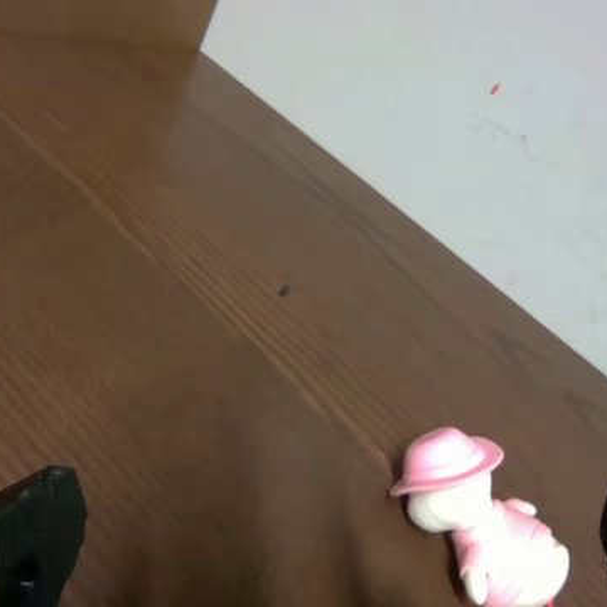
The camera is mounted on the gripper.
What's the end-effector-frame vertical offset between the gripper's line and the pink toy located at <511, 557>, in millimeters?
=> 172 mm down
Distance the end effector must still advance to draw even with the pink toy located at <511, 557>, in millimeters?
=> 126 mm
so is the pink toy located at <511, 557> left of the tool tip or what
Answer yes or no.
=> no
